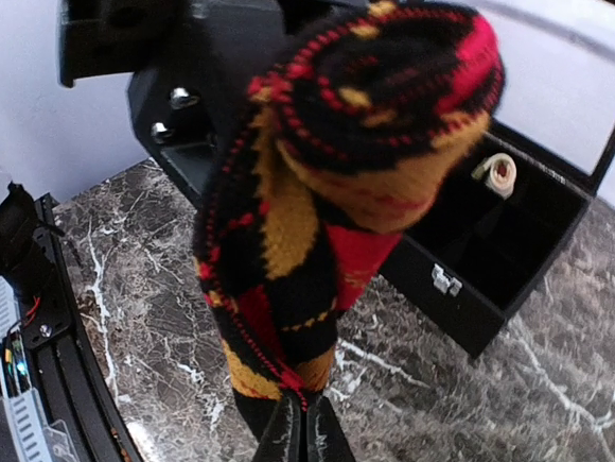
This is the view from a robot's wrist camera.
Between pixel (125, 87) and the tight roll at pixel (397, 79), the object deeper in the scene is pixel (125, 87).
Between the small white sock roll at pixel (494, 171) and pixel (592, 369), the more distant from the lens is the small white sock roll at pixel (494, 171).
Pixel (159, 41) appears at a camera distance of 7 cm.
The distance from the camera to pixel (285, 207) is 6 cm.
The z-distance from the camera to pixel (36, 12) is 36 cm.
Comparing how far pixel (154, 434) and pixel (306, 245) are from the camera, the farther is pixel (154, 434).
